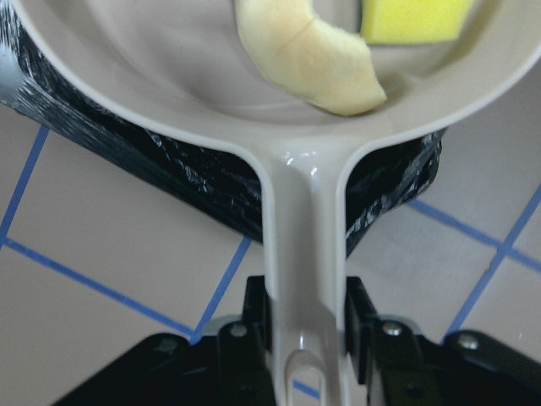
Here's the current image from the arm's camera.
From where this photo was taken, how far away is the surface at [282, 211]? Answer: 0.147 m from the camera.
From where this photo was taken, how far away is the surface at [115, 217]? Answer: 0.412 m from the camera.
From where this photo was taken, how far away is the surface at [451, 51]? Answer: 0.191 m from the camera.
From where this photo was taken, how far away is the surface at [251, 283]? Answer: 0.146 m from the camera.
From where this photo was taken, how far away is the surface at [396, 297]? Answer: 0.417 m from the camera.
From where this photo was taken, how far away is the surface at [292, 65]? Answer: 0.191 m from the camera.
